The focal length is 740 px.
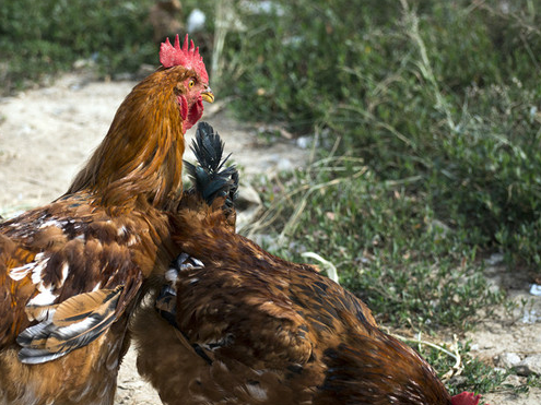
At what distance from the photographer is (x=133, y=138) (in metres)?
3.35

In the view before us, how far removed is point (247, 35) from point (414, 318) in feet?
11.7

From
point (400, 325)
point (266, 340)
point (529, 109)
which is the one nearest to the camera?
point (266, 340)

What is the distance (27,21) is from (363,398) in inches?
225

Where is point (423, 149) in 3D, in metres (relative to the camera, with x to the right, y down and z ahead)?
(1.11, -0.39, 5.48)

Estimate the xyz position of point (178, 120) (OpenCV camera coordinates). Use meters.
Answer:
(-0.44, -0.39, 3.51)

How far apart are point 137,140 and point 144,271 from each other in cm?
61

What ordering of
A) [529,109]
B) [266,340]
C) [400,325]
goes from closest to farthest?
[266,340]
[400,325]
[529,109]

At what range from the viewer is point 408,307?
14.1 ft

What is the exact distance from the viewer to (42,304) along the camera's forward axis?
281 cm

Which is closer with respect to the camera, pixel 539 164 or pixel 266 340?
pixel 266 340

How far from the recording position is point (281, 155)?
231 inches

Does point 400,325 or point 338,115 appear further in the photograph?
point 338,115

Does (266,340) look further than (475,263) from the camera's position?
No

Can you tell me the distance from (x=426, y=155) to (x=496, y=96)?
84 centimetres

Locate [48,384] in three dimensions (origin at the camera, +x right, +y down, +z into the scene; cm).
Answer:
(-86, 71, 283)

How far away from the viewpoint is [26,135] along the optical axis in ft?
19.9

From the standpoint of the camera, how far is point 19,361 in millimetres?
2772

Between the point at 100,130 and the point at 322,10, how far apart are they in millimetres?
2357

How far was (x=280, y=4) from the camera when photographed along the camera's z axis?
7409mm

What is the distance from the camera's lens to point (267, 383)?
282 cm

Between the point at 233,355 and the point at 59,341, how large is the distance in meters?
0.66

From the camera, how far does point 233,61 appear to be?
6.56 metres
